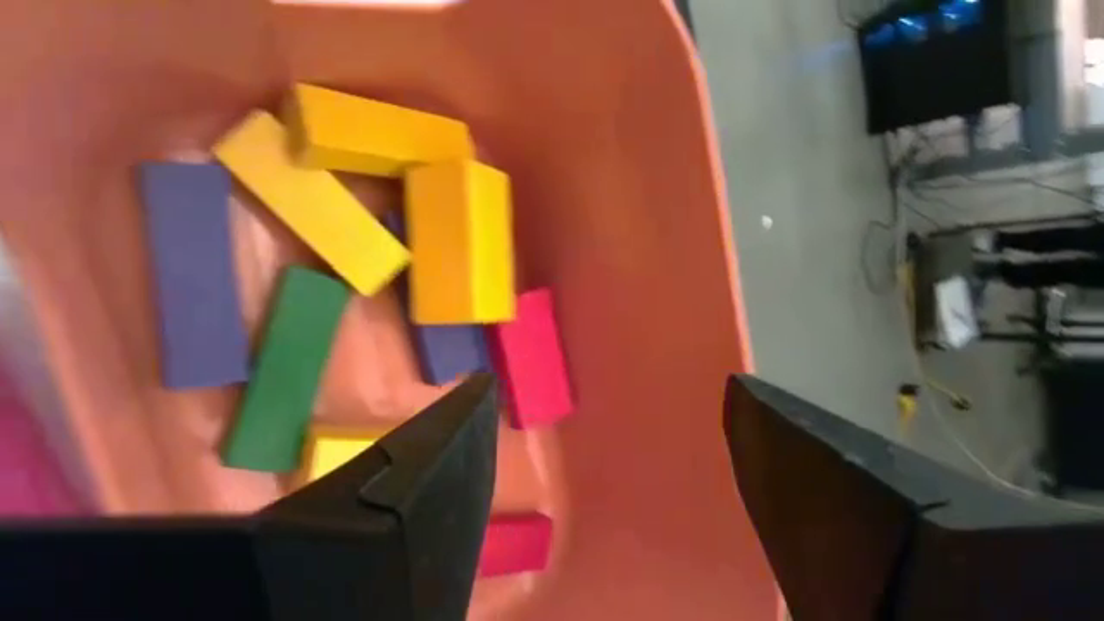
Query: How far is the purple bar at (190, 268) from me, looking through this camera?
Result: Approximately 19 centimeters
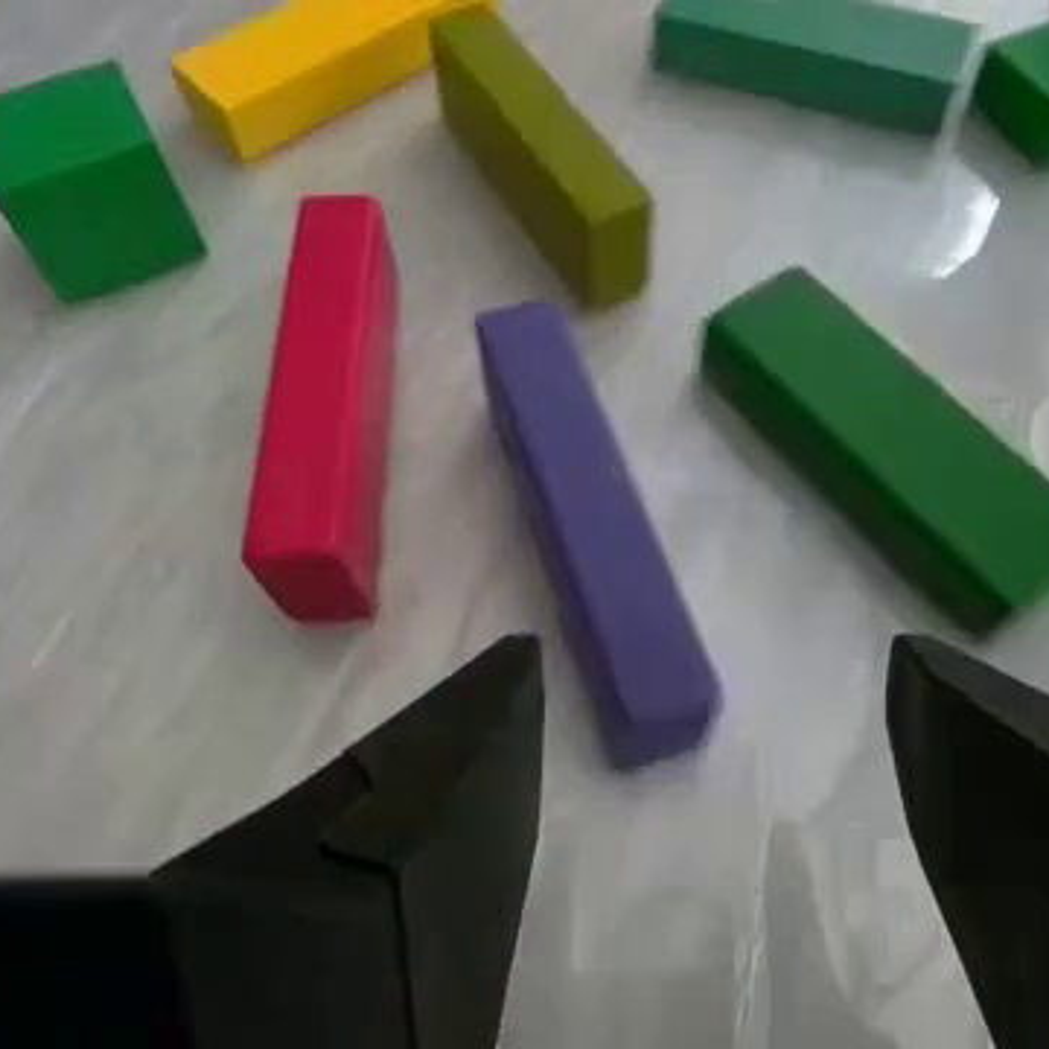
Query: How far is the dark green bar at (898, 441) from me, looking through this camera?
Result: Approximately 16 centimeters
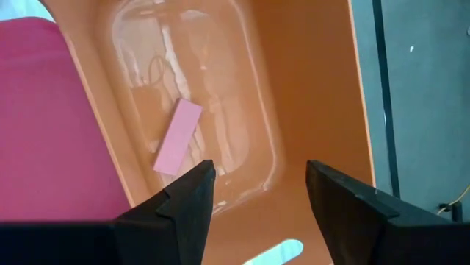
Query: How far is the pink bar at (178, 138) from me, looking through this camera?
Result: Approximately 24 centimeters
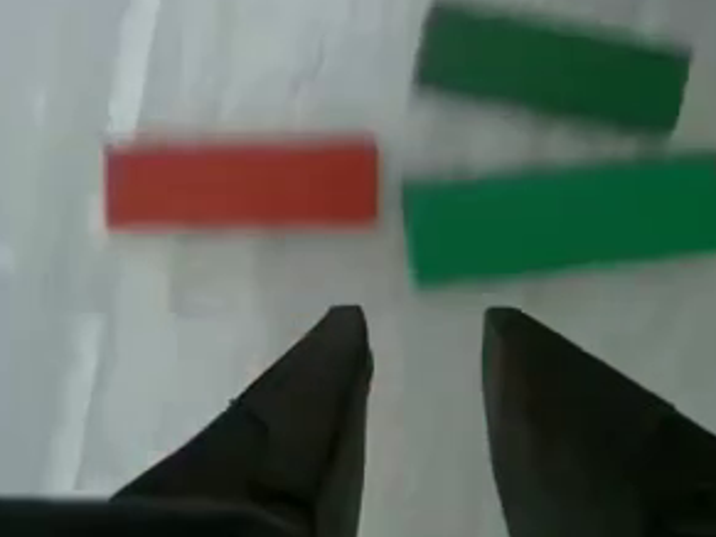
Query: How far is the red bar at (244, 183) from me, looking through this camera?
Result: Approximately 23 centimeters
